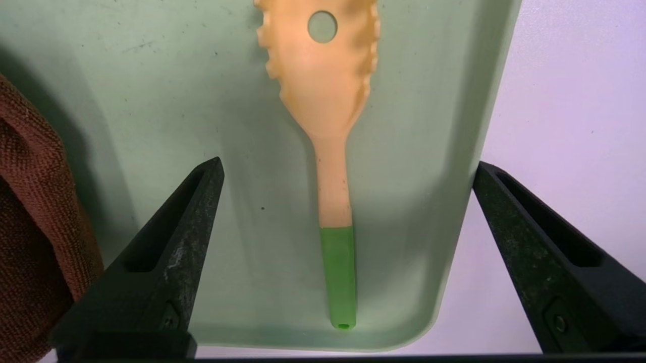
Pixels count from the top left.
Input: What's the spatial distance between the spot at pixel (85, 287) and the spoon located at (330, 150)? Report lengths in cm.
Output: Best guess: 11.5 cm.
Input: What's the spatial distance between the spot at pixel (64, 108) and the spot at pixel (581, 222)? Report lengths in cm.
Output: Best guess: 22.3 cm.
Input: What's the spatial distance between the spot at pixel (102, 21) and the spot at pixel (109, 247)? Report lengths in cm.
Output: Best guess: 10.8 cm.
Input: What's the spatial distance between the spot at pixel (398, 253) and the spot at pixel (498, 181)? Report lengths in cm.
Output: Best guess: 6.5 cm.
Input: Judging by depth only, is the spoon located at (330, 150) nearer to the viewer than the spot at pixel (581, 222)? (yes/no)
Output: yes
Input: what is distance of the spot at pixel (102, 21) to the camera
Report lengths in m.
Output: Roughly 0.110 m.
